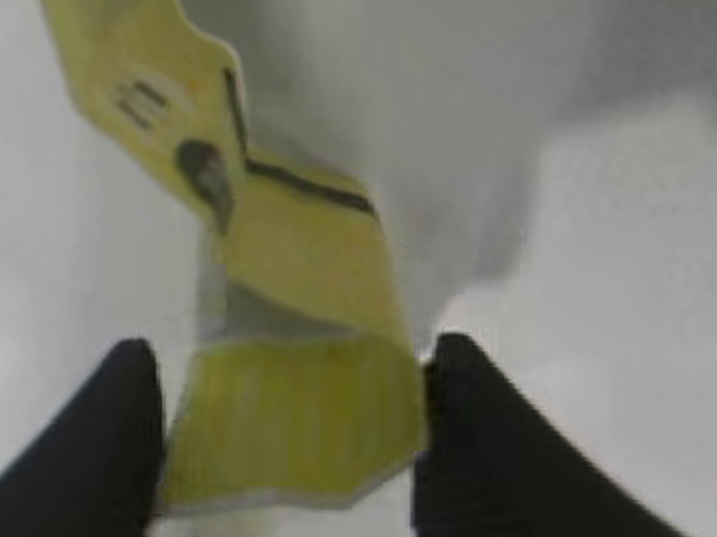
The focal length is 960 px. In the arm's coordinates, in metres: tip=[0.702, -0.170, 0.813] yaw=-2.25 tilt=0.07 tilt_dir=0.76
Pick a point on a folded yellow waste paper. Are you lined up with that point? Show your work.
Folded yellow waste paper: pixel (249, 260)
Going straight down, the gripper lands at: (284, 365)
Error right in the picture: about -0.003 m
Error up in the picture: about 0.015 m
Picture right, in the arm's axes = (cos(yaw), sin(yaw)) = (cos(-2.25), sin(-2.25)) = (-0.628, -0.778)
Picture up, in the arm's axes = (-sin(yaw), cos(yaw)) = (0.778, -0.628)
Move = error right * picture right + error up * picture up = -0.003 * (-0.628, -0.778) + 0.015 * (0.778, -0.628) = (0.014, -0.007) m
Goal = tip + move = (0.702, -0.170) + (0.014, -0.007) = (0.716, -0.177) m
Distance to move = sqrt(0.014^2 + (-0.007)^2) = 0.016 m
Lined up (within 0.02 m)? 0.016 < 0.02, so yes
